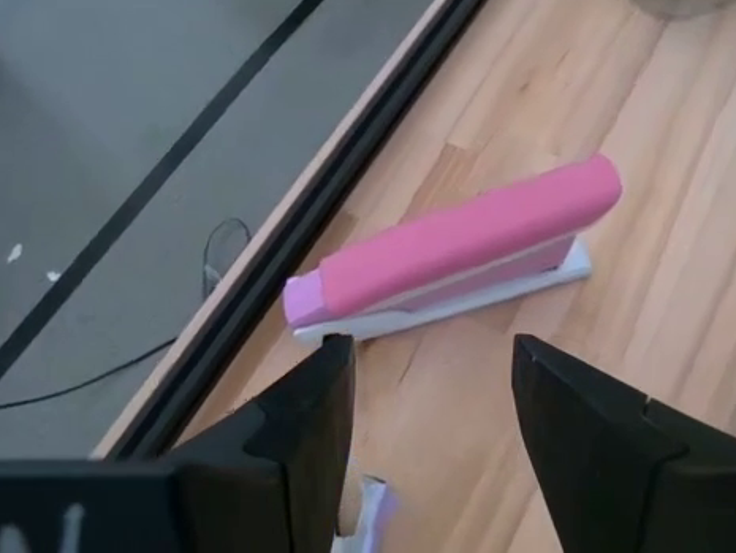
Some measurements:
What's the overall length of the pink stapler @ 486,251 (metres)? Just the number. 0.163
